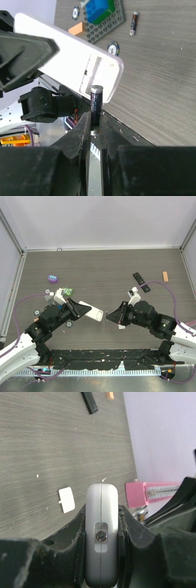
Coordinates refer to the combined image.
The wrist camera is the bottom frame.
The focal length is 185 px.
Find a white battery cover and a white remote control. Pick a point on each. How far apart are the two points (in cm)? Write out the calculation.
White battery cover: pixel (66, 499), depth ≈ 38.7 cm
White remote control: pixel (101, 511), depth ≈ 8.9 cm
Gap in the image plane ≈ 8.7 cm
Depth gap = 38.7 − 8.9 = 29.8 cm
Straight-line distance = √(gap in the image plane² + depth gap²) = √(8.7² + 29.8²) = 31.0 cm
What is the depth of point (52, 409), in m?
0.382
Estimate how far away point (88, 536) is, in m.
0.088
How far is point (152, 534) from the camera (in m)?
0.085
